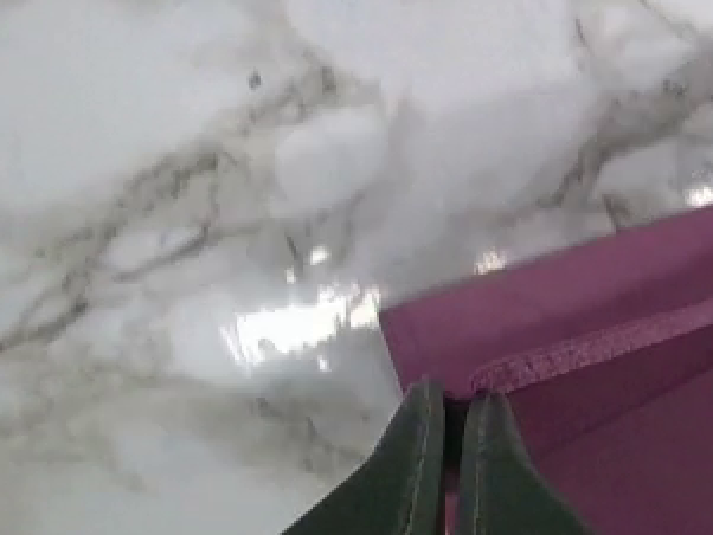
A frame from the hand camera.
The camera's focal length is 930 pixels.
i need the depth for the spot at (306,313)
Answer: 10.9 in
Is the spot at (702,389) more distant from the camera than 20 in? True or false?
Answer: false
what is distance of the spot at (204,526) to the camera
Answer: 11.0 in
the depth at the spot at (209,271)?
Answer: 11.0 in
Camera distance of the spot at (503,100)?
Answer: 10.7 in
Are the camera and the spot at (465,197) separated by more than 21 in? True or false?
Answer: false
The spot at (588,278) — depth?
Answer: 10.4 in
I'm wondering how far the spot at (306,313) is from the spot at (209,271).
Answer: 1.2 in
